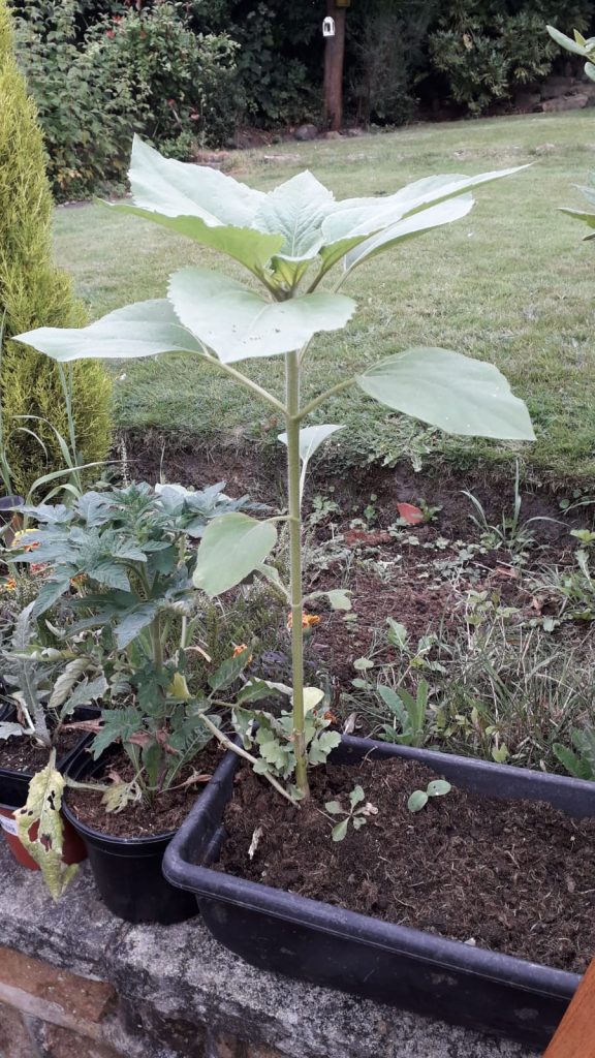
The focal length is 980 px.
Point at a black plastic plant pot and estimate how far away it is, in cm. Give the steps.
Pixel: (374, 939)
Edge pixels: (164, 864), (577, 974)
Apparent size = sqrt((577 - 164)**2 + (974 - 864)**2) = 427 px
Actual size ~ 45.4 cm
Depth = focal length * actual size / apparent size = 980 * 45.4 / 427 = 104.2 cm
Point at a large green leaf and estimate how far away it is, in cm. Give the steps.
Pixel: (400, 204)
Edge pixels: (322, 230), (523, 165)
Apparent size = sqrt((523 - 322)**2 + (230 - 165)**2) = 211 px
Actual size ~ 19.6 cm
Depth = focal length * actual size / apparent size = 980 * 19.6 / 211 = 91.0 cm
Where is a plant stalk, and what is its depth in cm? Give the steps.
Pixel: (294, 567)
Edge pixels: (291, 354), (304, 796)
Apparent size = sqrt((304 - 291)**2 + (796 - 354)**2) = 442 px
Actual size ~ 47.4 cm
Depth = focal length * actual size / apparent size = 980 * 47.4 / 442 = 105.1 cm
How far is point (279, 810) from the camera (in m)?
1.202
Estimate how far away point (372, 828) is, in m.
1.187
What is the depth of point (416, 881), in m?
1.120
